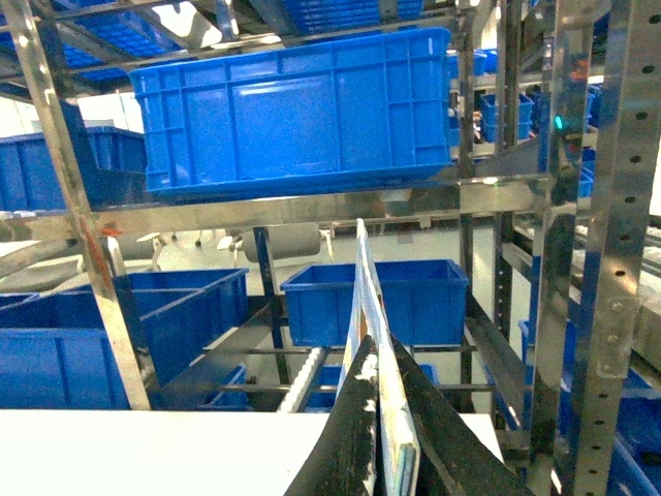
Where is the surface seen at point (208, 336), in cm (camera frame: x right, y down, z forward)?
(-35.9, 21.5, 112.3)

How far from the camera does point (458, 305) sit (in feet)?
3.52

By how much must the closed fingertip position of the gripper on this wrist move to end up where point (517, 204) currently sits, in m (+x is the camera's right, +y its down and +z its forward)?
(0.208, -0.088, 0.407)

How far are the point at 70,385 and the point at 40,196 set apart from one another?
0.46m

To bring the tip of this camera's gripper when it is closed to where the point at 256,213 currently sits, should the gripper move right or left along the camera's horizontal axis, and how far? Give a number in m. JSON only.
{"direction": "left", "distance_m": 0.122}

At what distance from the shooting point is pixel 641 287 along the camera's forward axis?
1.808 ft

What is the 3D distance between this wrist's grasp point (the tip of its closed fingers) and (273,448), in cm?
56.7

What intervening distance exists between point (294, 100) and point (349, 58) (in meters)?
0.08

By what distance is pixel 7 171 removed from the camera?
962mm

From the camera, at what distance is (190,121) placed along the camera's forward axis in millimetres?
530

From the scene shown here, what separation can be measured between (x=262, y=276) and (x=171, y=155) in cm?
85.7

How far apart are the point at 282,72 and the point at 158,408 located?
0.58 meters

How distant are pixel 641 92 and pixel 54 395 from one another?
1085 mm

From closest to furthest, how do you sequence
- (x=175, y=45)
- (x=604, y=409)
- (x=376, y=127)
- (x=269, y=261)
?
(x=376, y=127), (x=604, y=409), (x=175, y=45), (x=269, y=261)

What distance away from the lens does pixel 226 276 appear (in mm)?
1288

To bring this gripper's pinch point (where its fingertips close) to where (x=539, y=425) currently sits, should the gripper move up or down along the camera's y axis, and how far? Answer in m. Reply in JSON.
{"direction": "down", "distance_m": 0.230}

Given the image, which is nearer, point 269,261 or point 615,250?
point 615,250

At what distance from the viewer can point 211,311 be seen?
1.15 metres

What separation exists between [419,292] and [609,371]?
0.52 metres

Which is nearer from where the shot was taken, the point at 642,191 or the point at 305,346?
the point at 642,191

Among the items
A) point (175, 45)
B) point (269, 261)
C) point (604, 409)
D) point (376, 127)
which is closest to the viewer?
point (376, 127)

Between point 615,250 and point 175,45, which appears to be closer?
point 615,250

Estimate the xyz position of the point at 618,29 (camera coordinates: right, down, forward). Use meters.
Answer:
(0.309, -0.255, 0.460)

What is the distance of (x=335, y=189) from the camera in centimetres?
56.5

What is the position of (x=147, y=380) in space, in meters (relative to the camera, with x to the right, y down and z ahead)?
(-0.321, 0.206, 0.686)

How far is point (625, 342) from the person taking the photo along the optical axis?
0.58 meters

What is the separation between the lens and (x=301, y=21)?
0.92 metres
